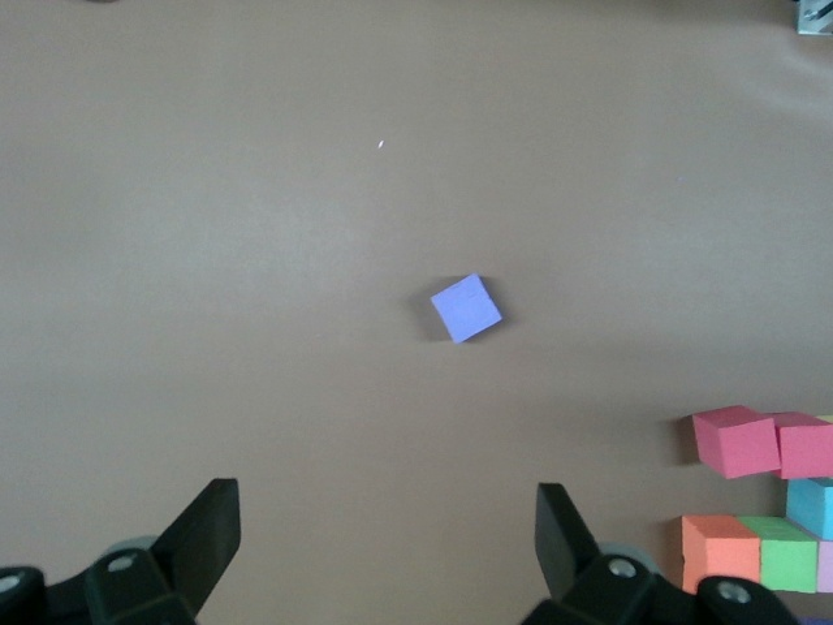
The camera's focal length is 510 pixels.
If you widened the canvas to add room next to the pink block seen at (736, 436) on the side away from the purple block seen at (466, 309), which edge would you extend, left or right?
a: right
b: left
a: right
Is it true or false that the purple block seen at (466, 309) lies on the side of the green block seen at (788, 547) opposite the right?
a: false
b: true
b: true
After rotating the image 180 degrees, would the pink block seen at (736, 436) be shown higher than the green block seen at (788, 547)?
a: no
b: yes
a: no
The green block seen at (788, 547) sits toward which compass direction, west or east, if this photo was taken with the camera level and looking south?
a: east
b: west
b: west
